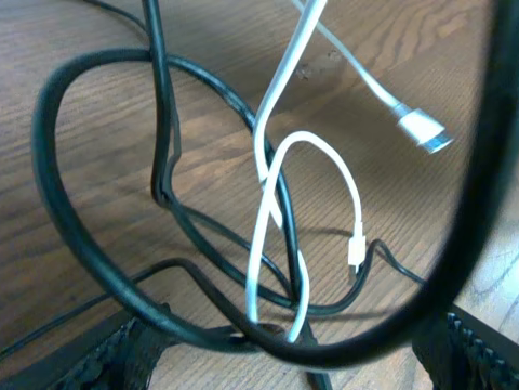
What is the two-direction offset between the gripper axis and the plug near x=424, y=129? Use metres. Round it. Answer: right 0.14 m, down 0.03 m
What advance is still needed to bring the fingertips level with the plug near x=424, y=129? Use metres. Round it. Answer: 0.31 m
